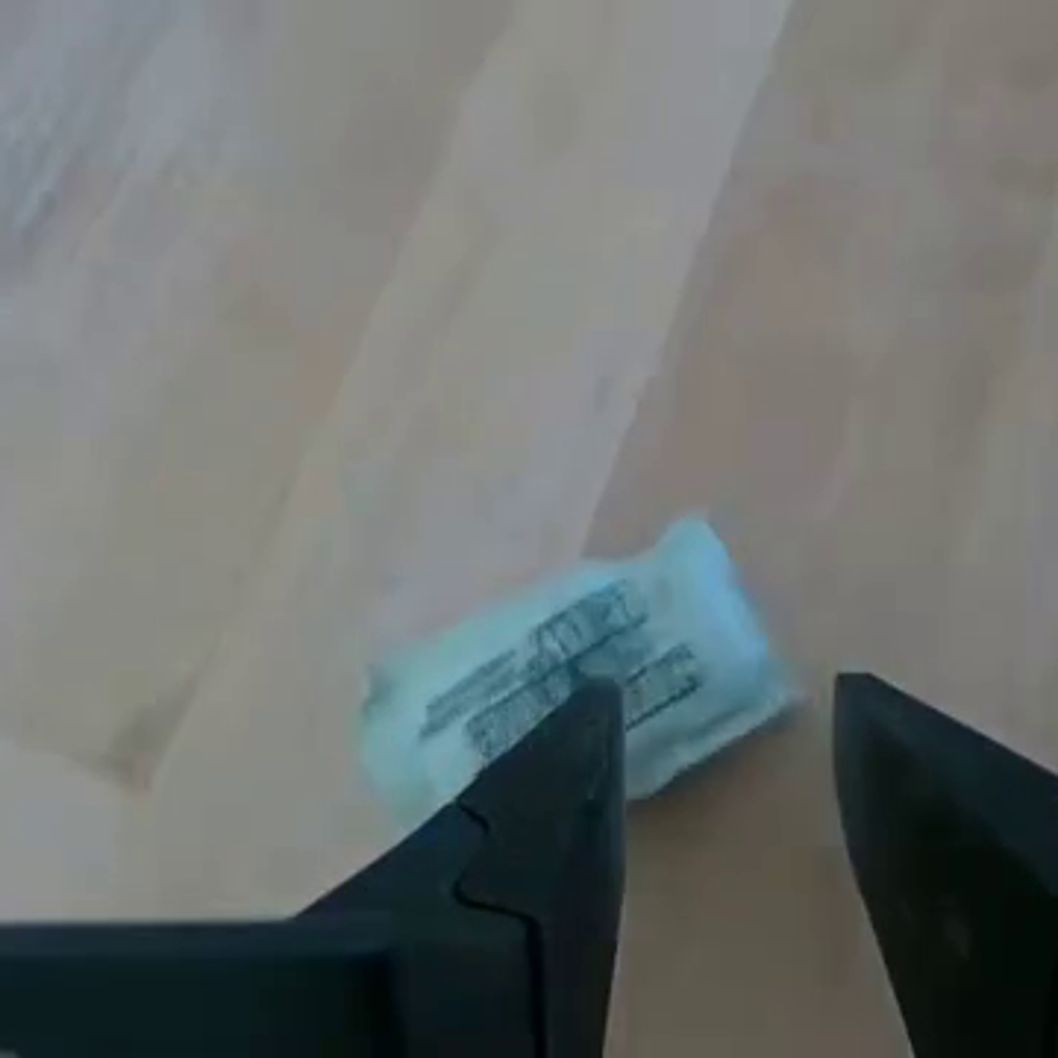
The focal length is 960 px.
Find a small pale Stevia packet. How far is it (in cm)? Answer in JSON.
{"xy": [642, 621], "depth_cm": 12.1}
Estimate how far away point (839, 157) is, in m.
0.143
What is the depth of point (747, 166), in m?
0.145
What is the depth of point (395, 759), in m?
0.122
